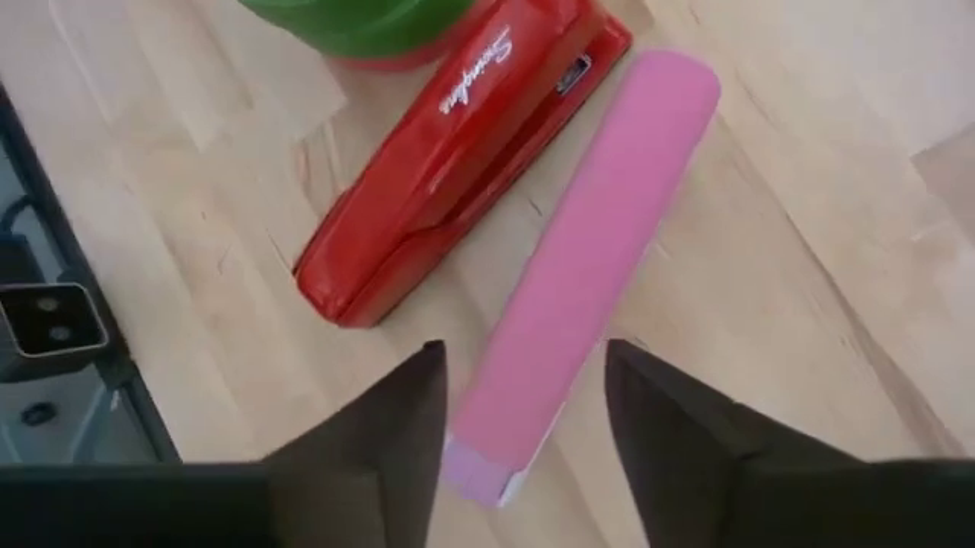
How far is the red stapler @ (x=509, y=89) from where the fingertips are?
10.6 centimetres.
Can you tell me the distance from the gripper's fingers to the pink roll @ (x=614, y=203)?
6.5 centimetres.
